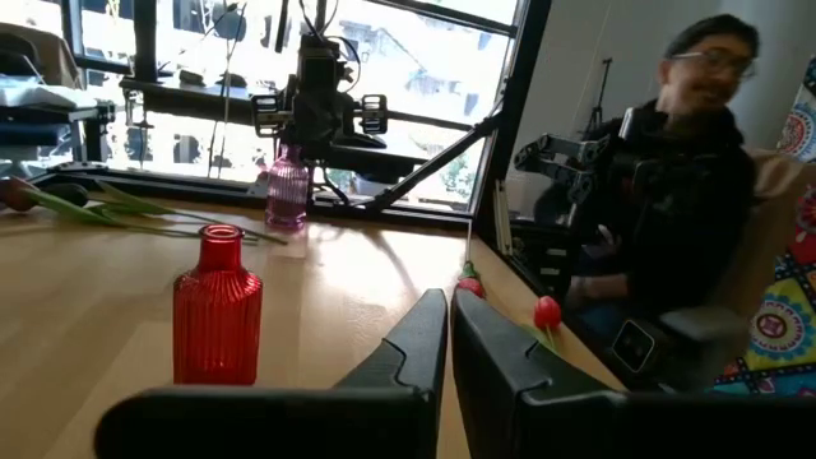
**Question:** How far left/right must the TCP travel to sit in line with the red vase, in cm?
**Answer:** 14.3 cm left

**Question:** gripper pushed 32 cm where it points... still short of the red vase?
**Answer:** nope

